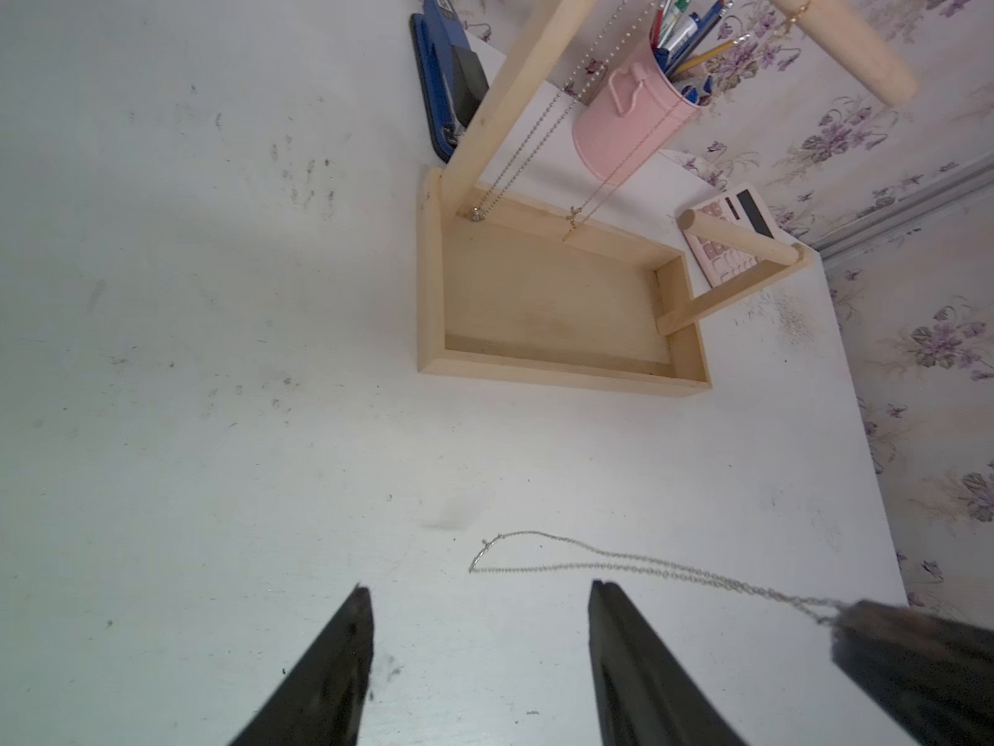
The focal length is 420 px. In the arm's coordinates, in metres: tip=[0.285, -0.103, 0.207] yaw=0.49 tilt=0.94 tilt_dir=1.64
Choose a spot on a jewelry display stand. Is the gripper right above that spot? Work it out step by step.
Jewelry display stand: at (559, 377)
Spot straight below the gripper: (333, 561)
Gap right in the picture ≈ 0.162 m
Gap up in the picture ≈ 0.131 m
Picture right, in the arm's axes = (cos(yaw), sin(yaw)) = (cos(0.49), sin(0.49)) = (0.882, 0.471)
Picture up, in the arm's axes = (-sin(yaw), cos(yaw)) = (-0.471, 0.882)
Move = gap right * picture right + gap up * picture up = 0.162 * (0.882, 0.471) + 0.131 * (-0.471, 0.882) = (0.081, 0.192) m
Target = tip + move = (0.285, -0.103) + (0.081, 0.192) = (0.366, 0.089) m
Distance to move = sqrt(0.081^2 + 0.192^2) = 0.208 m
Lined up (within 0.02 m)? 0.208 >= 0.02, so no
